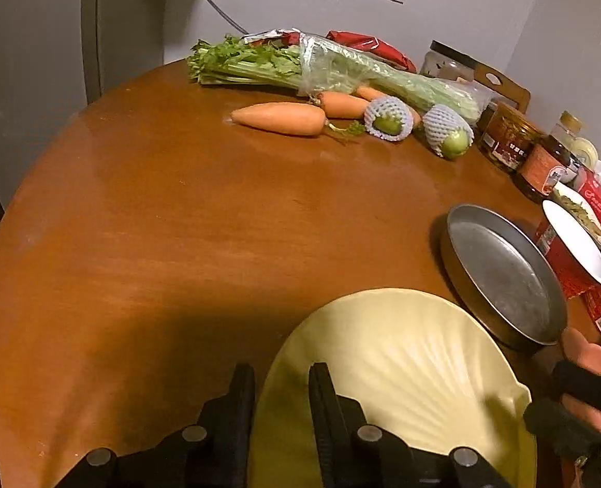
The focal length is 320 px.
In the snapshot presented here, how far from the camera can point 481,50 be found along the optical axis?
112.8 cm

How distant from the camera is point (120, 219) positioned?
18.1cm

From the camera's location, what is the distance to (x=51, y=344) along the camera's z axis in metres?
0.12

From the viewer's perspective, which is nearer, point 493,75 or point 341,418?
point 341,418

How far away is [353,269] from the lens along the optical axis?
193 millimetres

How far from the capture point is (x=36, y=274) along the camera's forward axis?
139mm

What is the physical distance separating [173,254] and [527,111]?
61.75 inches

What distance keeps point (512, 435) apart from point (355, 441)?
11.7 cm

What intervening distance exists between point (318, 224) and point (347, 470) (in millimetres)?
168

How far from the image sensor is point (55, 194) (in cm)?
18.7

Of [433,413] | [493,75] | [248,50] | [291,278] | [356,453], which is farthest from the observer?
[493,75]

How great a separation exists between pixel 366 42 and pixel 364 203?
30.0 centimetres

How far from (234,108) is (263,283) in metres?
0.24

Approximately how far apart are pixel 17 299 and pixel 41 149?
81.3 centimetres

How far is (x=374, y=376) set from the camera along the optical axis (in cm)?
12.9

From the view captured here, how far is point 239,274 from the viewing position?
0.563 ft

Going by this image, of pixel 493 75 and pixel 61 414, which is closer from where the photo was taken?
pixel 61 414

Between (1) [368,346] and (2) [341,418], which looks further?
(1) [368,346]

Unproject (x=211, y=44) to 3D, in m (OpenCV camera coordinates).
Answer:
(-0.106, -0.257, 0.333)

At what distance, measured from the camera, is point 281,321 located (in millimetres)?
157

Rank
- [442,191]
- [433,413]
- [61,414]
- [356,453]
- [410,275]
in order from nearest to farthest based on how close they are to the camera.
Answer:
[356,453] < [61,414] < [433,413] < [410,275] < [442,191]

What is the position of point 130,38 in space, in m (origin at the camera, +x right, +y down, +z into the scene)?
(-0.503, -0.667, 0.732)

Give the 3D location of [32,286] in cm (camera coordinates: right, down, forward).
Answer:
(-15.3, 1.8, 13.3)
